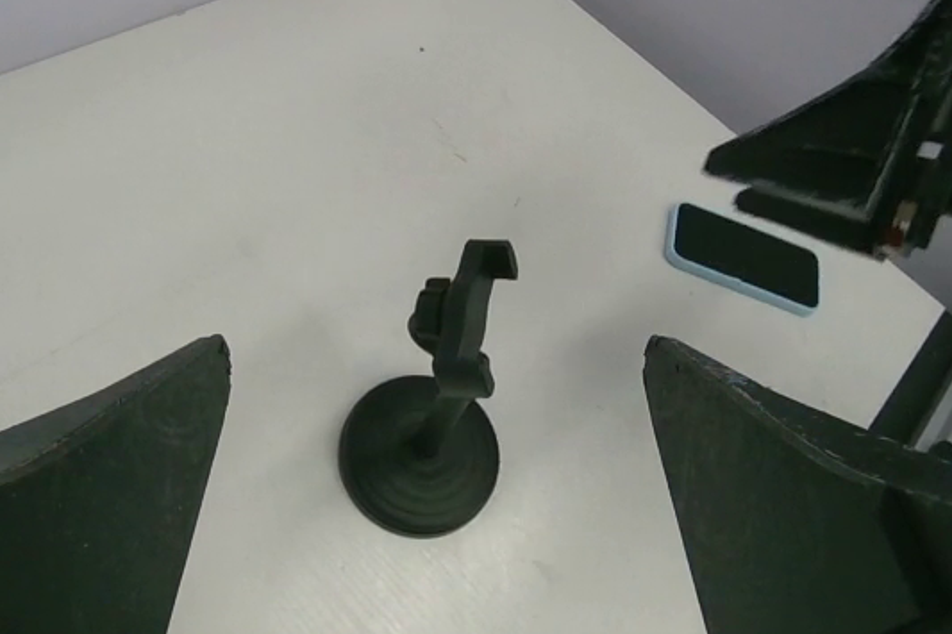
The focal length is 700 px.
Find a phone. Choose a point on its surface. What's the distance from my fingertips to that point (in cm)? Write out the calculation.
Where the fingertips would meet: at (436, 352), depth ≈ 14.9 cm
Phone: at (734, 256), depth ≈ 64.6 cm
Forward = object depth − fingertip depth = 64.6 − 14.9 = 49.7 cm
Right of the fingertips ≈ 27.1 cm
Down from the fingertips ≈ -3.1 cm
Total distance = √(forward² + right² + down²) = √(49.7² + 27.1² + (-3.1)²) = 56.7 cm
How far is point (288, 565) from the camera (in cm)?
43.5
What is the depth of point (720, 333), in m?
0.608
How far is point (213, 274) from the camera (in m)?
0.529
